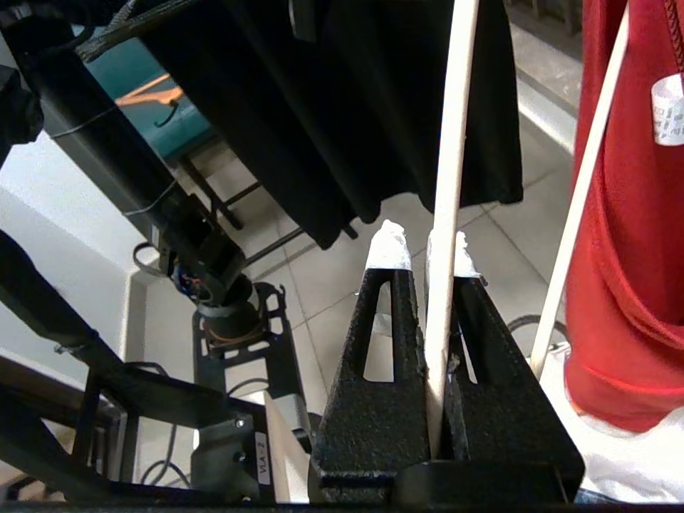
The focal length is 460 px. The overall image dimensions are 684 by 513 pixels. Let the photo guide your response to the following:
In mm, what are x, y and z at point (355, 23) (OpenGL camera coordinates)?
(15, 247, -489)

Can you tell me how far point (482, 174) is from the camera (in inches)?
24.30

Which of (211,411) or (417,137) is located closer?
(211,411)

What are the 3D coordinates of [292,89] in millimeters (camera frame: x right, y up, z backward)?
(-59, 203, -566)

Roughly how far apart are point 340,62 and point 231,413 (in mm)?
410

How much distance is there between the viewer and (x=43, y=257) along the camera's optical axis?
5.230 ft

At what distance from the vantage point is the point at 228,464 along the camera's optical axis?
0.341m

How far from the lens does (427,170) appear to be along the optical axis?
25.06 inches

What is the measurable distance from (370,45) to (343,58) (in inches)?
2.10

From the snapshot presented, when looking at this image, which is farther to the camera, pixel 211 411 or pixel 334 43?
pixel 334 43

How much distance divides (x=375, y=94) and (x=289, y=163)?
16.6 centimetres

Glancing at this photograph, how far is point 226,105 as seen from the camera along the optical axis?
601mm

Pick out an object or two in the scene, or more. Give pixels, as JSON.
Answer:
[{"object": "hanger", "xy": [451, 142]}, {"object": "garment", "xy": [661, 271]}]

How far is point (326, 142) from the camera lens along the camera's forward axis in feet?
2.005

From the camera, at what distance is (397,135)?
59.9 cm

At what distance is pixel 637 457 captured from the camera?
0.472 m

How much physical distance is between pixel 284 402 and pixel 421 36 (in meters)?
0.503
